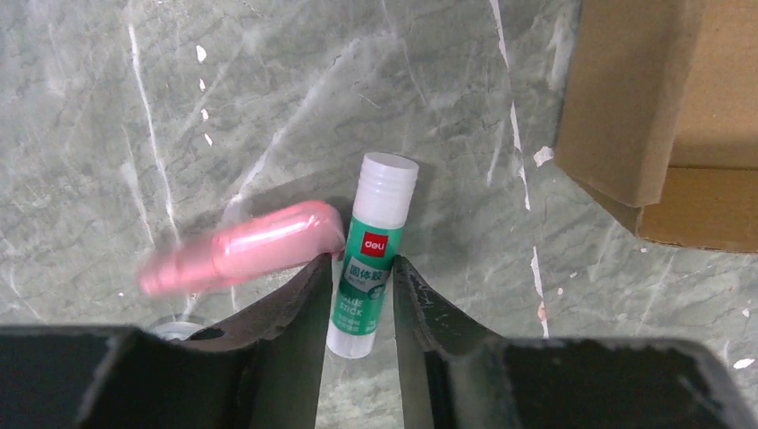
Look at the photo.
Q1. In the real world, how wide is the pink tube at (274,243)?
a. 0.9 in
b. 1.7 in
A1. a. 0.9 in

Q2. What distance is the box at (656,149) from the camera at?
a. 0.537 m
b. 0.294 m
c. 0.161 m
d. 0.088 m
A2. d. 0.088 m

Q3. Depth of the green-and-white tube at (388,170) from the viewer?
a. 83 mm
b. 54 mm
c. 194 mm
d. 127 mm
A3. d. 127 mm

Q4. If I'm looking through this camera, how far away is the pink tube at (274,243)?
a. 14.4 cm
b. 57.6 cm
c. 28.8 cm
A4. a. 14.4 cm

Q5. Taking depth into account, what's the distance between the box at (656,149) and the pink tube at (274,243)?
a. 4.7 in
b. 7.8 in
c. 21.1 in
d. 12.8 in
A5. a. 4.7 in

